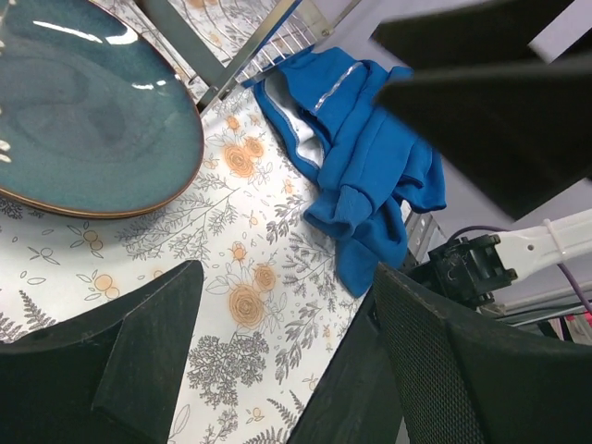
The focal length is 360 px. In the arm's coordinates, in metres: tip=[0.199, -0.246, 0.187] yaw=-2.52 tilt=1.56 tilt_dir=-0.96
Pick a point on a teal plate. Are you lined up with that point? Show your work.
Teal plate: at (102, 131)
Going straight down, the gripper lands at: (121, 363)
Error right in the image ≈ -0.076 m
Error up in the image ≈ 0.160 m
Image right, in the arm's axes = (cos(yaw), sin(yaw)) = (cos(-2.52), sin(-2.52)) = (-0.813, -0.582)
Image up, in the arm's axes = (-sin(yaw), cos(yaw)) = (0.582, -0.813)
Move = error right × image right + error up × image up = -0.076 × (-0.813, -0.582) + 0.160 × (0.582, -0.813) = (0.155, -0.086) m
New position = tip + move = (0.199, -0.246) + (0.155, -0.086) = (0.354, -0.332) m
Distance to move = √(0.155² + (-0.086)²) = 0.177 m
Lined up (within 0.02 m)? 0.177 ≥ 0.02, so no
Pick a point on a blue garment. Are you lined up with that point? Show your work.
Blue garment: at (379, 164)
Going straight down, the gripper lands at: (121, 363)
Error right in the image ≈ 0.232 m
Error up in the image ≈ 0.296 m
Image right, in the arm's axes = (cos(yaw), sin(yaw)) = (cos(-2.52), sin(-2.52)) = (-0.813, -0.582)
Image up, in the arm's axes = (-sin(yaw), cos(yaw)) = (0.582, -0.813)
Move = error right × image right + error up × image up = 0.232 × (-0.813, -0.582) + 0.296 × (0.582, -0.813) = (-0.016, -0.376) m
New position = tip + move = (0.199, -0.246) + (-0.016, -0.376) = (0.183, -0.622) m
Distance to move = √((-0.016)² + (-0.376)²) = 0.376 m
Lined up (within 0.02 m)? 0.376 ≥ 0.02, so no
